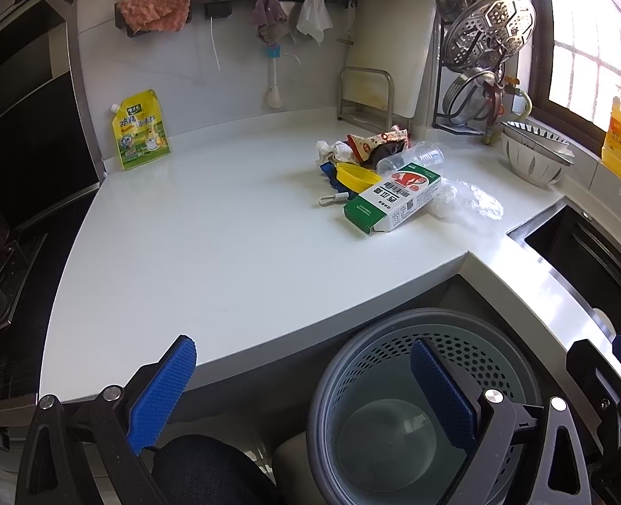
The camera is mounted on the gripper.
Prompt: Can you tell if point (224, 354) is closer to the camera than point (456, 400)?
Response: nope

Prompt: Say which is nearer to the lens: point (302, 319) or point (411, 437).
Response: point (302, 319)

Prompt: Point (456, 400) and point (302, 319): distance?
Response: 152 mm

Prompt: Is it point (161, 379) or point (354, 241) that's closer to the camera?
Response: point (161, 379)

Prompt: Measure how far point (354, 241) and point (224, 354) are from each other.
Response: 175 mm

